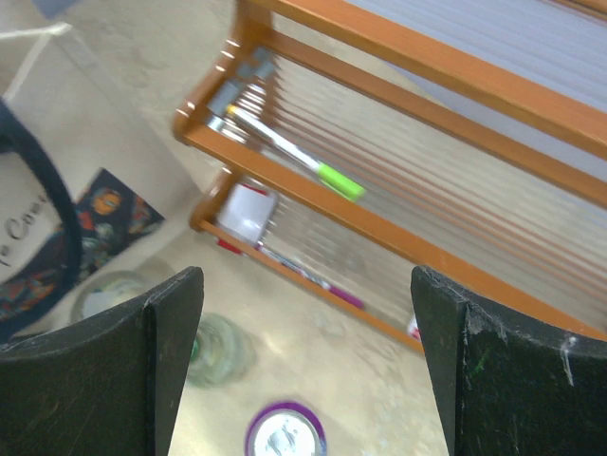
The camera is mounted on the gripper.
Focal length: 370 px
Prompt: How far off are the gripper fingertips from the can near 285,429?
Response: approximately 19.8 cm

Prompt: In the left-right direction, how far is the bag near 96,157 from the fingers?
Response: left: 17.1 cm

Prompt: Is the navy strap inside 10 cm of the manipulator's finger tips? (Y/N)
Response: N

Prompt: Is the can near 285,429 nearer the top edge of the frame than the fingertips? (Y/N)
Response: N

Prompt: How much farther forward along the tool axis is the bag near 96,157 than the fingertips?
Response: approximately 15.3 cm

